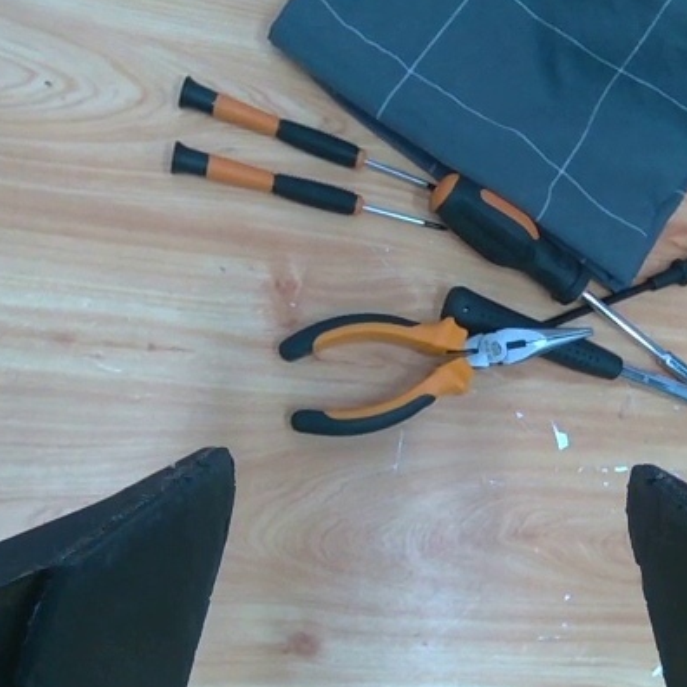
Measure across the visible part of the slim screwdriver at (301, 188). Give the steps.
Actual size: about 13.9 cm
Edge pixels: (171, 156), (437, 222)
Apparent size = sqrt((437 - 171)^2 + (222 - 156)^2) = 274 px
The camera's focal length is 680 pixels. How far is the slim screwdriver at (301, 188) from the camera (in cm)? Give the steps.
Distance = focal length * actual size / apparent size = 680 * 13.9 / 274 = 34.5 cm
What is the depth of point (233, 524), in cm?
32.0
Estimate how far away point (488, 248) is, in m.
0.366
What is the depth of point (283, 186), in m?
0.339
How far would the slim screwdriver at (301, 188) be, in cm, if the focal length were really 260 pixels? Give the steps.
Distance = focal length * actual size / apparent size = 260 * 13.9 / 274 = 13.2 cm
